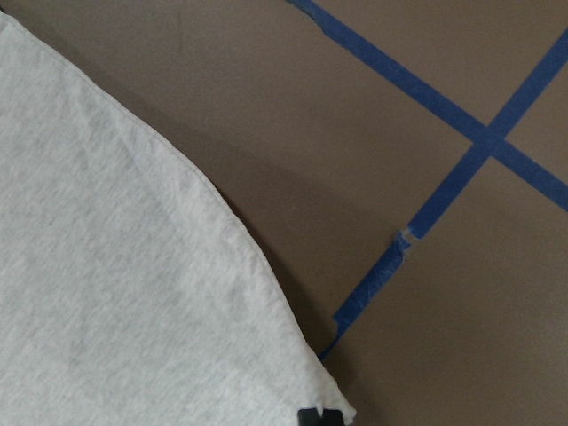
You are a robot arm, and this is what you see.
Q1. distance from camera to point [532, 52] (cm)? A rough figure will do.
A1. The camera is 20 centimetres from point [532, 52].

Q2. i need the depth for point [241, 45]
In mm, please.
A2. Somewhere near 225 millimetres.

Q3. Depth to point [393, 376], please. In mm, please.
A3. Roughly 207 millimetres.

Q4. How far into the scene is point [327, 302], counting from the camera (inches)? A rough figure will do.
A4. The camera is 8 inches from point [327, 302].

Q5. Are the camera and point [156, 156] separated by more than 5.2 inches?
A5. Yes

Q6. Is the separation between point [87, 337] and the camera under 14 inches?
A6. Yes

